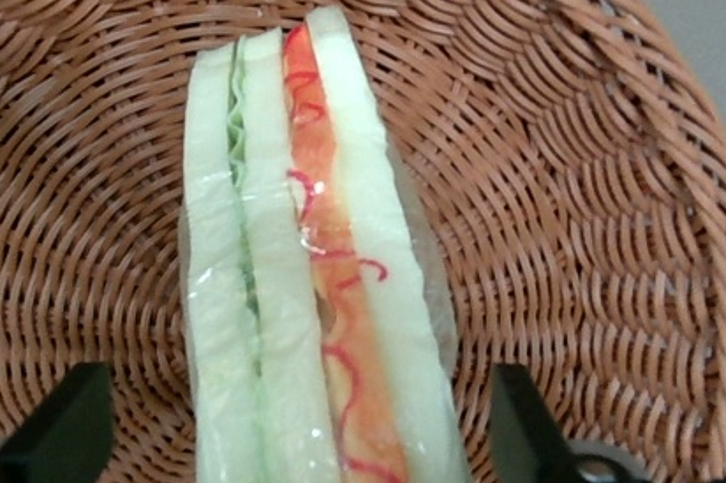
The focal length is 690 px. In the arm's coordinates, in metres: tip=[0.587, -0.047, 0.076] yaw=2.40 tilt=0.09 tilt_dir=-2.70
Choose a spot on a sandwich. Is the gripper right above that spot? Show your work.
Sandwich: pixel (309, 328)
Going straight down, the gripper lands at: (306, 379)
Error right in the picture: about 0.002 m
Error up in the picture: about 0.022 m
Picture right, in the arm's axes = (cos(yaw), sin(yaw)) = (cos(2.40), sin(2.40)) = (-0.737, 0.675)
Picture up, in the arm's axes = (-sin(yaw), cos(yaw)) = (-0.675, -0.737)
Move = error right * picture right + error up * picture up = 0.002 * (-0.737, 0.675) + 0.022 * (-0.675, -0.737) = (-0.016, -0.015) m
Target = tip + move = (0.587, -0.047) + (-0.016, -0.015) = (0.571, -0.062) m
Length of the move = sqrt((-0.016)^2 + (-0.015)^2) = 0.022 m
Lined up (within 0.02 m)? 0.022 >= 0.02, so no
